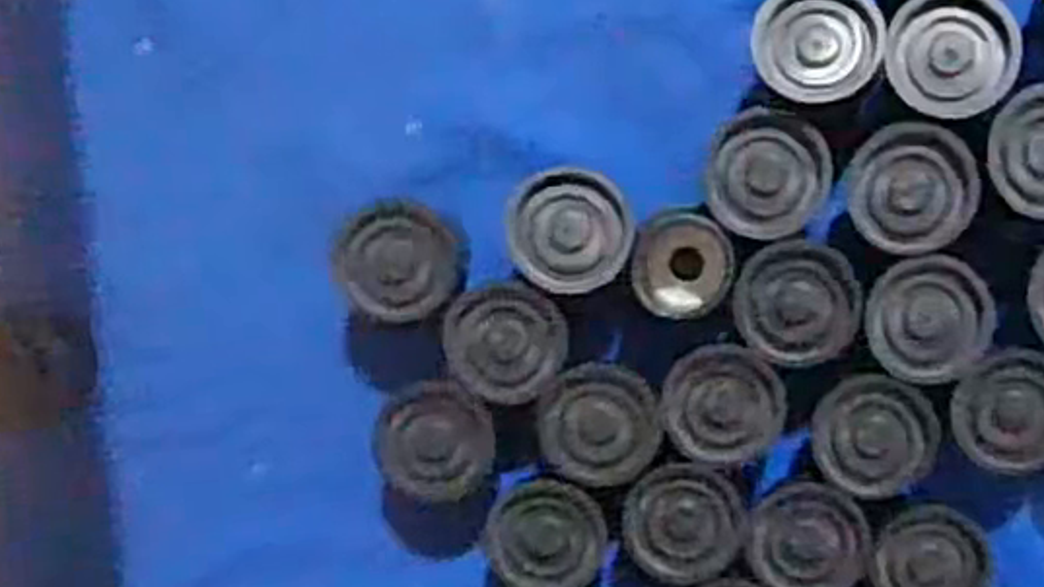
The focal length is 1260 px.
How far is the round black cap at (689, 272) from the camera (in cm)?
36.9
